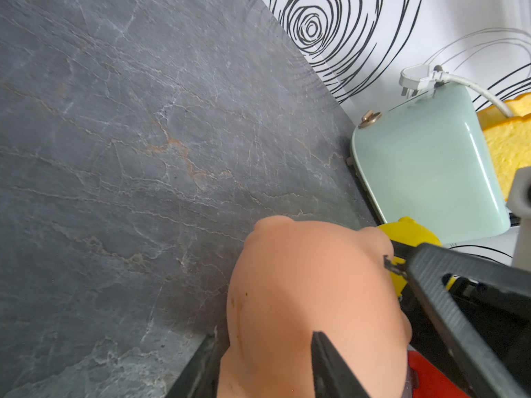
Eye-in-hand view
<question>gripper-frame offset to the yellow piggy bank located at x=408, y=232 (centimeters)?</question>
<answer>16.9 centimeters right, 5.7 centimeters down and 16.7 centimeters forward</answer>
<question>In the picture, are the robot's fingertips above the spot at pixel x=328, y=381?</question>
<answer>Yes</answer>
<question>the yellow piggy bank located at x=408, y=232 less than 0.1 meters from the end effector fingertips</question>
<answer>No</answer>
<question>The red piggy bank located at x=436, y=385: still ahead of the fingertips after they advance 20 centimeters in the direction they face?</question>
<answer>No</answer>
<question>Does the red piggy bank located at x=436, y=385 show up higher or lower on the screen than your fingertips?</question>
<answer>Lower</answer>
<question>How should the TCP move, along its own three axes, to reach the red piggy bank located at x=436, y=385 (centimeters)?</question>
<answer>24.2 centimeters right, 26.5 centimeters down and 12.1 centimeters forward</answer>
